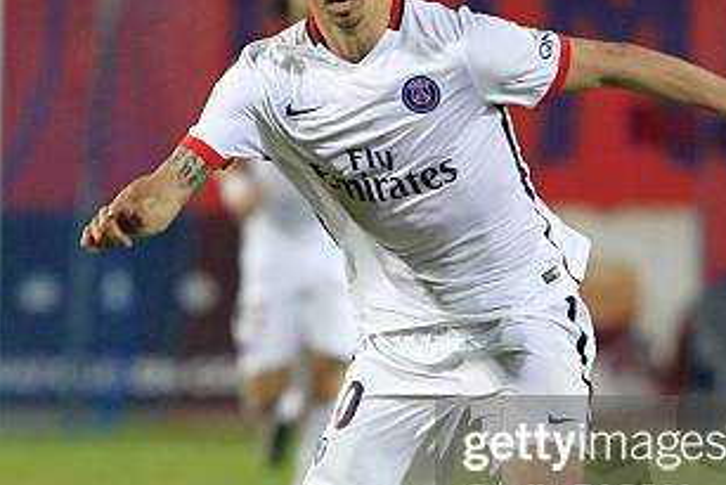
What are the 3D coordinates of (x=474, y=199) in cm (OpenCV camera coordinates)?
(30, -11, 1694)

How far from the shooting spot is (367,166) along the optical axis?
54.7ft

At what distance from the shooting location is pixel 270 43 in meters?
16.9

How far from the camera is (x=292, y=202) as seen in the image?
118 ft

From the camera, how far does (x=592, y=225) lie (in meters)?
46.5

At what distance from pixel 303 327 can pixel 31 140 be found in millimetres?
9817

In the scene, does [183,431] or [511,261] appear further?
[183,431]

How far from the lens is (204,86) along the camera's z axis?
45322 millimetres

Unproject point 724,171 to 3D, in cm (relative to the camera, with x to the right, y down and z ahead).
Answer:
(263, -51, 4632)

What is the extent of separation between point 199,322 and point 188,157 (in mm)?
30428

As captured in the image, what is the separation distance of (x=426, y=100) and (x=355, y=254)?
93 cm

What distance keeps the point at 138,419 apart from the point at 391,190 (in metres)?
29.9

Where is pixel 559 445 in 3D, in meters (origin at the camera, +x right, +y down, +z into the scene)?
(0.52, 0.54, 16.91)

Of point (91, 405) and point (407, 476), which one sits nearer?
point (407, 476)

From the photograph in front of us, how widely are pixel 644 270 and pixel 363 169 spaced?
96.2 ft

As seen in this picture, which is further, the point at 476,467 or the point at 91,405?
the point at 91,405

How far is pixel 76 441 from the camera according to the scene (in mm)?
45906

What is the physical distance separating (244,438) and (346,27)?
98.7 feet

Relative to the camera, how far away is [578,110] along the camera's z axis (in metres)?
46.7

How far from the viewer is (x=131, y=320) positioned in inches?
1814

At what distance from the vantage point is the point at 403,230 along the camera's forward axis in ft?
55.7
